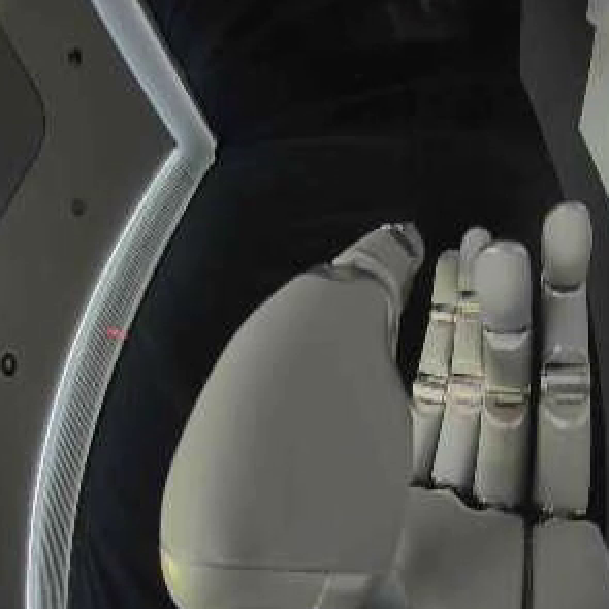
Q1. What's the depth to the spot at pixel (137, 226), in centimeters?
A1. approximately 140.4 centimeters

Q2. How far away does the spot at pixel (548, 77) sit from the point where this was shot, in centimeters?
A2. approximately 26.2 centimeters

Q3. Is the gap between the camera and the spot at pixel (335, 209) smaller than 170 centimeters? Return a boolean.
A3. true

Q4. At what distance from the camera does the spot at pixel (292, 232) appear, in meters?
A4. approximately 1.011 meters

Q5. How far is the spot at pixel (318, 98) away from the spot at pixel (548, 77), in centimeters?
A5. approximately 103.0 centimeters

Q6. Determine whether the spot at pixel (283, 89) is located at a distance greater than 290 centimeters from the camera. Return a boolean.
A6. false

